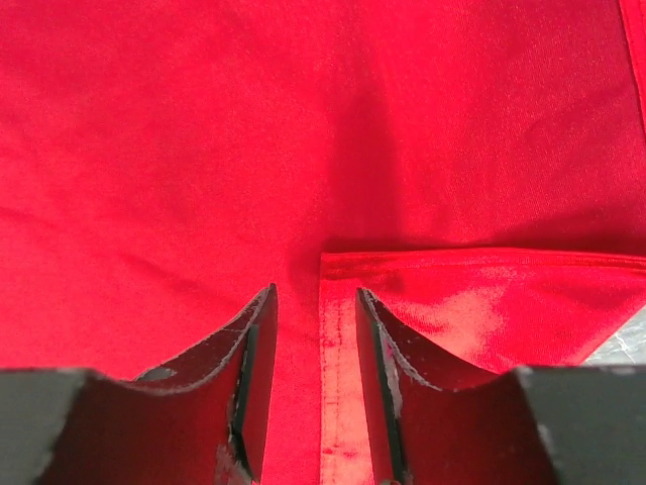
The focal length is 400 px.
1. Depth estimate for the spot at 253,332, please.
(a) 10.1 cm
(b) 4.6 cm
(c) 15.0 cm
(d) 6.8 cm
a
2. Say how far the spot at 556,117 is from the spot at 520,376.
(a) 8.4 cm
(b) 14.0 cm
b
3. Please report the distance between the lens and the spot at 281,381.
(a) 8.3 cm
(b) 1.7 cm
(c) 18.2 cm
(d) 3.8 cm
c
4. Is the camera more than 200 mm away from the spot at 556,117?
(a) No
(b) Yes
a
